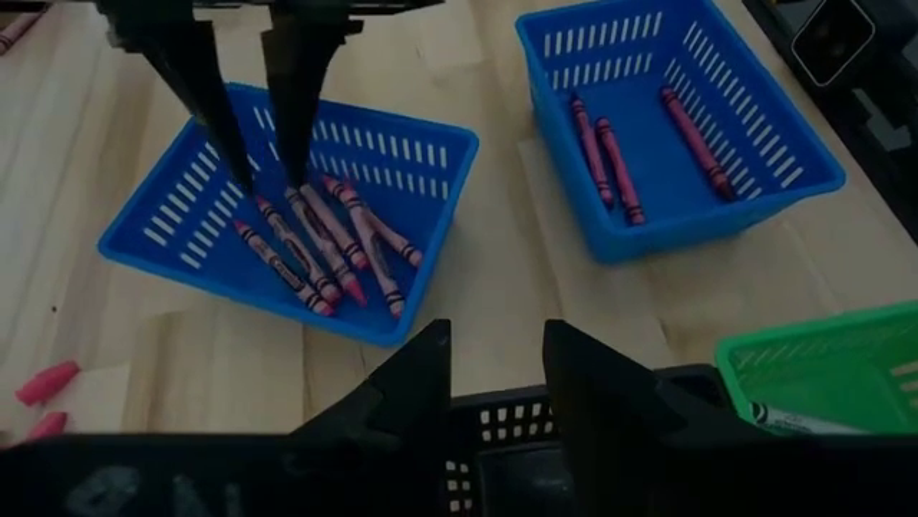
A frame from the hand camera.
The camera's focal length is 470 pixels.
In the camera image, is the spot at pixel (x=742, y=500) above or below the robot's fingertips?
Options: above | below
below
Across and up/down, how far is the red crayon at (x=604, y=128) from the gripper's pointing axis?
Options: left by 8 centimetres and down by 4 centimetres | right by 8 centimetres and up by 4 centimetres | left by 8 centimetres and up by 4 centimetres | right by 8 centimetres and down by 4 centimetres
right by 8 centimetres and up by 4 centimetres
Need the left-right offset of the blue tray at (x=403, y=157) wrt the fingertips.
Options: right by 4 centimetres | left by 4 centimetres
left by 4 centimetres
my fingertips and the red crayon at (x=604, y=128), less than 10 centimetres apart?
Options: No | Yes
No
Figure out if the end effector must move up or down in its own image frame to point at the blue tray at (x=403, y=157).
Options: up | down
up
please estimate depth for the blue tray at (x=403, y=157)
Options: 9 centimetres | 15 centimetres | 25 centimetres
25 centimetres
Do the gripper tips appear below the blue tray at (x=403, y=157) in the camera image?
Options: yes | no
yes
